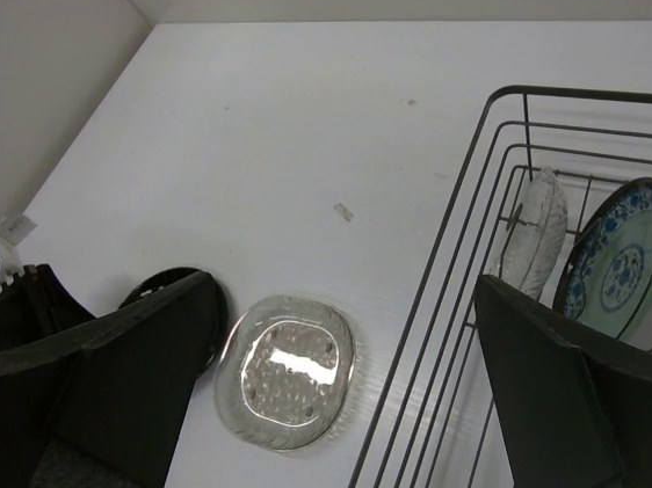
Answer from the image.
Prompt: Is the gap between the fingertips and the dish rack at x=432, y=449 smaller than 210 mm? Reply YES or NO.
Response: NO

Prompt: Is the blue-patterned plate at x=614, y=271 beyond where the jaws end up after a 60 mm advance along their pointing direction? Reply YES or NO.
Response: YES

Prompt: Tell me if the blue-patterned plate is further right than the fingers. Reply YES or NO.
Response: YES

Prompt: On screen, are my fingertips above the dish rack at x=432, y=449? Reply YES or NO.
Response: YES

